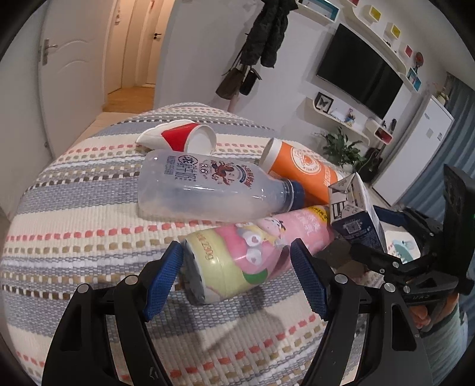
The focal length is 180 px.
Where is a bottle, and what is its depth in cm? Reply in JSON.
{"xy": [178, 185], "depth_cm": 14.3}
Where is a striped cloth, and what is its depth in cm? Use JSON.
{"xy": [208, 345], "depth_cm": 10.5}
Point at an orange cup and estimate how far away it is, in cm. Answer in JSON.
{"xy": [281, 160], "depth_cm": 20.8}
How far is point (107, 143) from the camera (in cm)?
20.4
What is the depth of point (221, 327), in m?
0.119
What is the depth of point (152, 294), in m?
0.068
